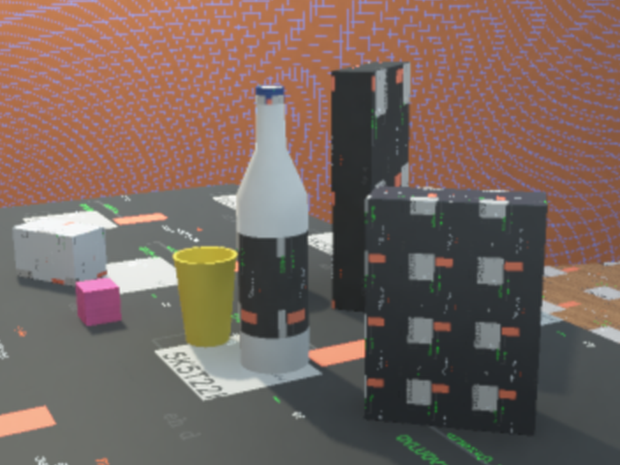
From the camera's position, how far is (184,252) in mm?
1045

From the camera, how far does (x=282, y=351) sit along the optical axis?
94.6cm

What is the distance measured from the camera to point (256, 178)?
0.91 metres

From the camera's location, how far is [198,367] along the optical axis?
97.1cm

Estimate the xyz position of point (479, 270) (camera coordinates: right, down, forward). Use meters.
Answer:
(0.150, 0.033, 0.784)

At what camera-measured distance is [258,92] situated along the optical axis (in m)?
0.91

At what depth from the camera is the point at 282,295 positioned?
931mm

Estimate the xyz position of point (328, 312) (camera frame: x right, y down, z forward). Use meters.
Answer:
(0.024, 0.103, 1.141)

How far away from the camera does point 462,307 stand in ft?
2.61

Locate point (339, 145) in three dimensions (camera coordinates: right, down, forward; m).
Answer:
(0.036, -0.108, 1.099)

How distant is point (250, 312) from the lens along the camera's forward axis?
37.07 inches

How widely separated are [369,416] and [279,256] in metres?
0.19

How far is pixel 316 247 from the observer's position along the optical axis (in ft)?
4.76
